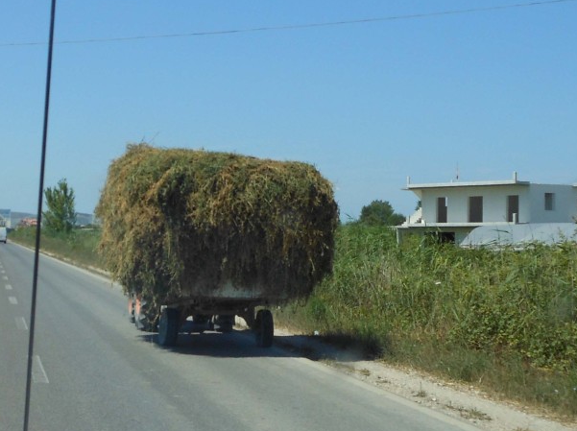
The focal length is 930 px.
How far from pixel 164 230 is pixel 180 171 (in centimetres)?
96

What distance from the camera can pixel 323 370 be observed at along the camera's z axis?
45.1ft

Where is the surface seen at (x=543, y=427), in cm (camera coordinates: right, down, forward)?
(269, 223, 973)

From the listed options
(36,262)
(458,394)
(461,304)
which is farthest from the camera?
(461,304)

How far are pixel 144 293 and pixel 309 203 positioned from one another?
119 inches

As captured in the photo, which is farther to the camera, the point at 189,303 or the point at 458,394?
the point at 189,303

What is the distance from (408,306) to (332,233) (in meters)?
2.13

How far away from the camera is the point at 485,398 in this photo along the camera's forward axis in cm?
1153

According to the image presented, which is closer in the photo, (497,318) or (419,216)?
(497,318)

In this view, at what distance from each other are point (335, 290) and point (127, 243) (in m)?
6.14

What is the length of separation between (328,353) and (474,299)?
9.37 ft

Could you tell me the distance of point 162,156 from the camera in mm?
15037

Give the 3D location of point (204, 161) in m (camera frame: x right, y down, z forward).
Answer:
(-1.34, -0.86, 14.89)

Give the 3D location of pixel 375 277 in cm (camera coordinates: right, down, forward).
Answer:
(177, 127, 1886)

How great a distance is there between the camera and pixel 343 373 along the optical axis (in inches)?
530

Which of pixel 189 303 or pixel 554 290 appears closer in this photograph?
pixel 554 290

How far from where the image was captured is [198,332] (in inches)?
671

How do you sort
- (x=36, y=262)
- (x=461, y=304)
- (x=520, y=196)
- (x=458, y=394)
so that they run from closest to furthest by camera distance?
1. (x=36, y=262)
2. (x=458, y=394)
3. (x=461, y=304)
4. (x=520, y=196)

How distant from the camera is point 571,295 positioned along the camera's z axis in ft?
40.4

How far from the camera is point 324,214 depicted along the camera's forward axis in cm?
1565

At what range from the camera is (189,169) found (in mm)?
14670

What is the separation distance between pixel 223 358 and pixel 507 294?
180 inches

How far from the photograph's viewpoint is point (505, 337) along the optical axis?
13.3m
